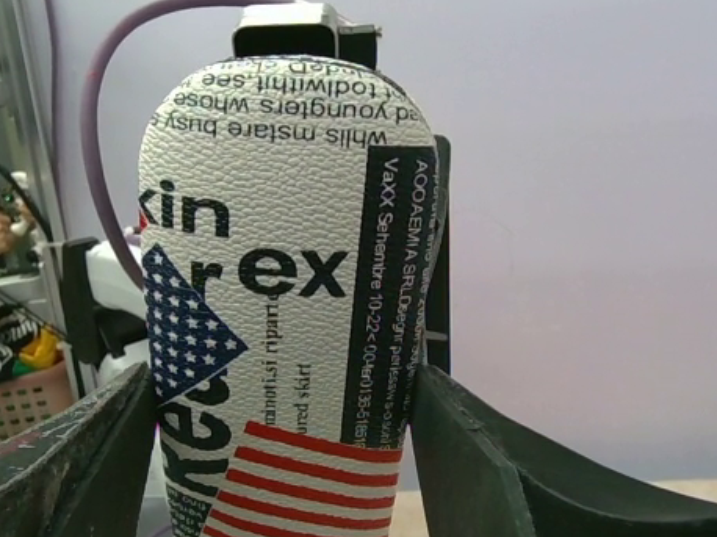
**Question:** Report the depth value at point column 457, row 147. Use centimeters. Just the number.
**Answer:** 74.6

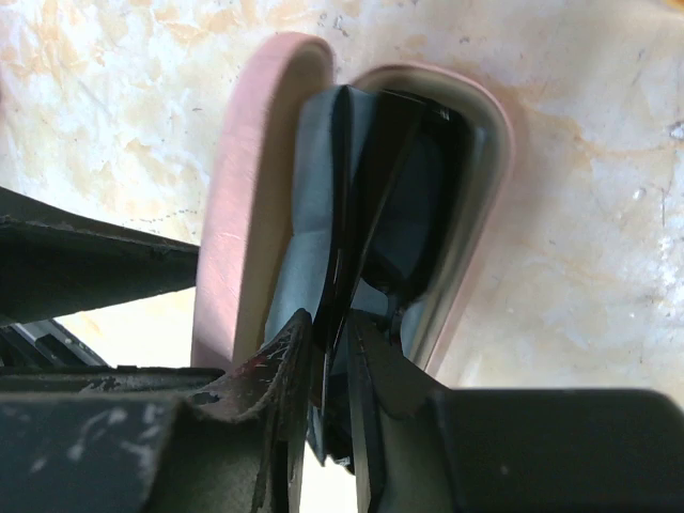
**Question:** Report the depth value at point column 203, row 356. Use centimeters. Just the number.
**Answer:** 11.2

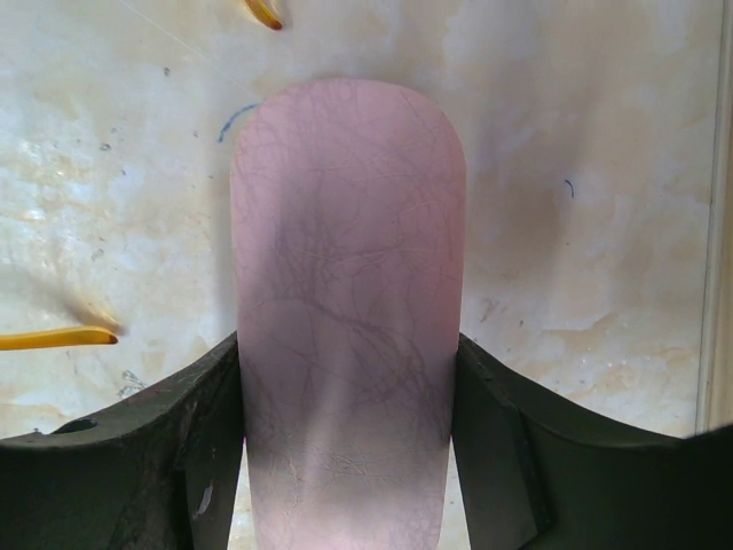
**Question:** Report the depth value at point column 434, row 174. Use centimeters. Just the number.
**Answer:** 11.1

